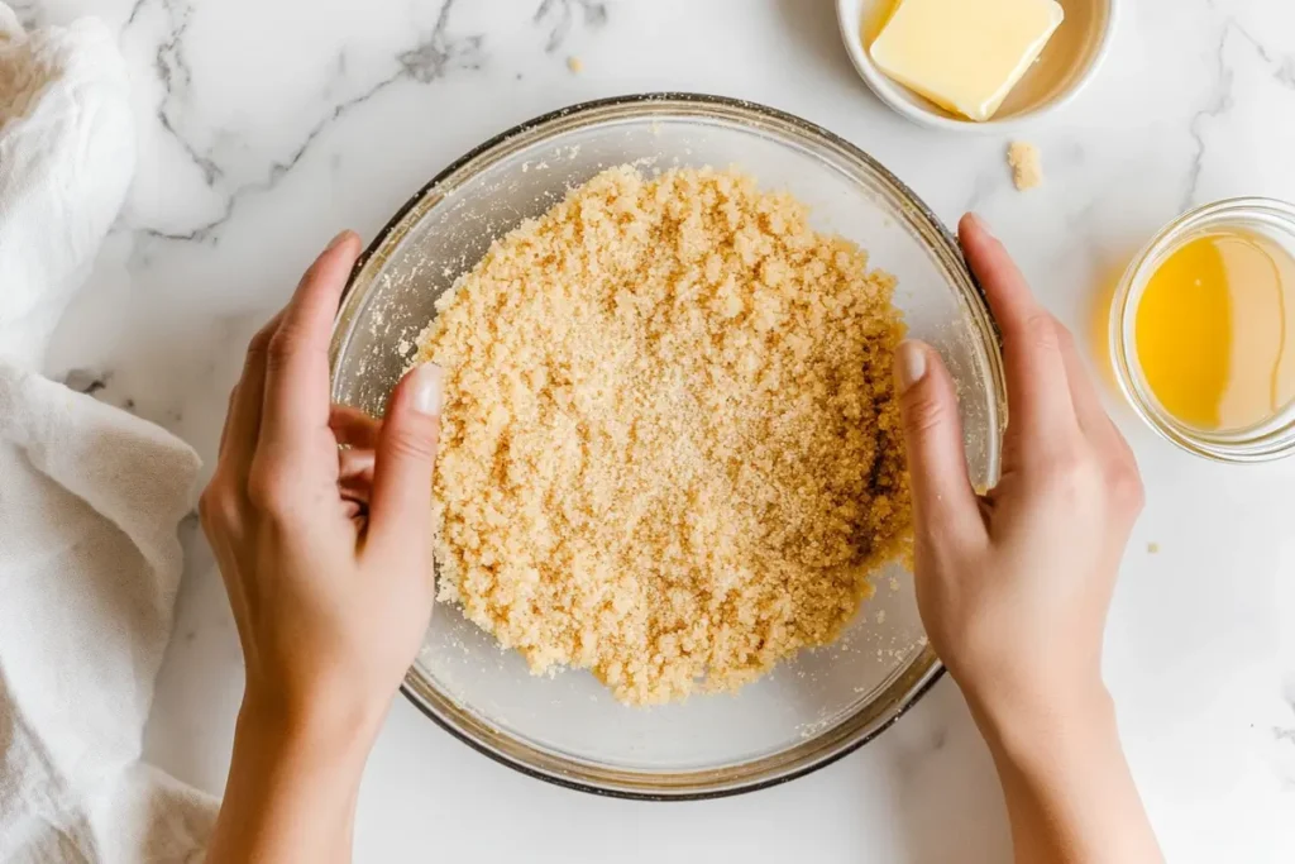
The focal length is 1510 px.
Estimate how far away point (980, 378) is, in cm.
53.8
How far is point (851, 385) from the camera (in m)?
0.52
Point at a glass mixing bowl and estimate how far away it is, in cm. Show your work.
Location: (802, 686)
Edge pixels: (646, 100), (698, 795)
Size in the image = √((698 - 646)² + (795 - 100)²) = 697 px
True size ≈ 25.0 cm
Depth = focal length · true size / size in the image = 1510 · 25.0 / 697 = 54.2 cm
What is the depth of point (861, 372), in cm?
52.2
